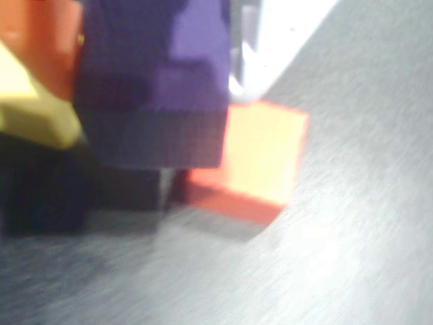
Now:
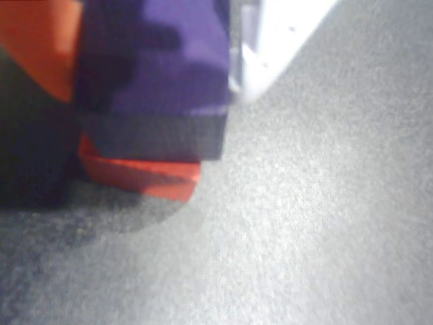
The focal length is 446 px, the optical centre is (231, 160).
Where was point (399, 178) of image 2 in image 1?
out of view
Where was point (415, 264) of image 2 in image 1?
out of view
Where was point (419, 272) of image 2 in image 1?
out of view
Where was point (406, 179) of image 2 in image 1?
out of view
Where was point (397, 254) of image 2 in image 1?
out of view
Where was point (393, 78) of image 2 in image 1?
out of view
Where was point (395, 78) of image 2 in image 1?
out of view
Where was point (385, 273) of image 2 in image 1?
out of view
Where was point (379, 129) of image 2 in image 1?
out of view
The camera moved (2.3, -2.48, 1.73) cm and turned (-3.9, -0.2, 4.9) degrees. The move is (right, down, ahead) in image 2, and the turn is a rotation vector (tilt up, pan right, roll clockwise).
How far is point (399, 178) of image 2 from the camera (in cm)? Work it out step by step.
In image 1: out of view, so can't triangulate
Depth by eye ≈ 10.7 cm
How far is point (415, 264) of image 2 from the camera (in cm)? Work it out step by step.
In image 1: out of view, so can't triangulate
Depth by eye ≈ 10.0 cm
